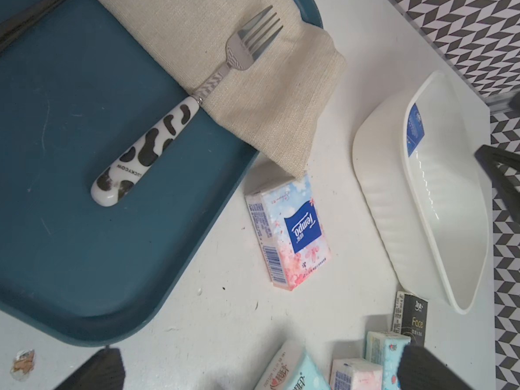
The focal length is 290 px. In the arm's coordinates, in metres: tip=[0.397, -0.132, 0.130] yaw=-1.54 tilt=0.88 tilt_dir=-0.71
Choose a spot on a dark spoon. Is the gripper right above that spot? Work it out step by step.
Dark spoon: at (29, 15)
Spot straight below the gripper: (131, 293)
Offset right in the image: about -0.061 m
Offset up in the image: about 0.136 m
Image right, in the arm's axes = (cos(yaw), sin(yaw)) = (cos(-1.54), sin(-1.54)) = (0.031, -1.000)
Image up, in the arm's axes = (-sin(yaw), cos(yaw)) = (1.000, 0.031)
Move = offset right * image right + offset up * image up = -0.061 * (0.031, -1.000) + 0.136 * (1.000, 0.031) = (0.134, 0.065) m
Target = tip + move = (0.397, -0.132) + (0.134, 0.065) = (0.531, -0.067) m
Length of the move = sqrt(0.134^2 + 0.065^2) = 0.149 m
Lined up (within 0.02 m)? 0.149 >= 0.02, so no
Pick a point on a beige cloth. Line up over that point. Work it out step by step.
Beige cloth: at (211, 21)
Spot straight below the gripper: (131, 293)
Offset right in the image: about 0.041 m
Offset up in the image: about 0.173 m
Image right, in the arm's axes = (cos(yaw), sin(yaw)) = (cos(-1.54), sin(-1.54)) = (0.031, -1.000)
Image up, in the arm's axes = (-sin(yaw), cos(yaw)) = (1.000, 0.031)
Move = offset right * image right + offset up * image up = 0.041 * (0.031, -1.000) + 0.173 * (1.000, 0.031) = (0.174, -0.036) m
Target = tip + move = (0.397, -0.132) + (0.174, -0.036) = (0.571, -0.168) m
Length of the move = sqrt(0.174^2 + (-0.036)^2) = 0.178 m
Lined up before the move (within 0.02 m)? 0.178 >= 0.02, so no
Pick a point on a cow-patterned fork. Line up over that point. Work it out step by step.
Cow-patterned fork: at (188, 107)
Spot straight below the gripper: (131, 293)
Offset right in the image: about 0.025 m
Offset up in the image: about 0.109 m
Image right, in the arm's axes = (cos(yaw), sin(yaw)) = (cos(-1.54), sin(-1.54)) = (0.031, -1.000)
Image up, in the arm's axes = (-sin(yaw), cos(yaw)) = (1.000, 0.031)
Move = offset right * image right + offset up * image up = 0.025 * (0.031, -1.000) + 0.109 * (1.000, 0.031) = (0.110, -0.022) m
Target = tip + move = (0.397, -0.132) + (0.110, -0.022) = (0.507, -0.154) m
Length of the move = sqrt(0.110^2 + (-0.022)^2) = 0.112 m
Lined up before the move (within 0.02 m)? 0.112 >= 0.02, so no
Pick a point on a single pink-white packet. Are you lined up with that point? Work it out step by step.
Single pink-white packet: at (290, 234)
Spot straight below the gripper: (131, 293)
Offset right in the image: about 0.116 m
Offset up in the image: about 0.031 m
Image right, in the arm's axes = (cos(yaw), sin(yaw)) = (cos(-1.54), sin(-1.54)) = (0.031, -1.000)
Image up, in the arm's axes = (-sin(yaw), cos(yaw)) = (1.000, 0.031)
Move = offset right * image right + offset up * image up = 0.116 * (0.031, -1.000) + 0.031 * (1.000, 0.031) = (0.035, -0.115) m
Target = tip + move = (0.397, -0.132) + (0.035, -0.115) = (0.432, -0.247) m
Length of the move = sqrt(0.035^2 + (-0.115)^2) = 0.120 m
Lined up (within 0.02 m)? 0.120 >= 0.02, so no
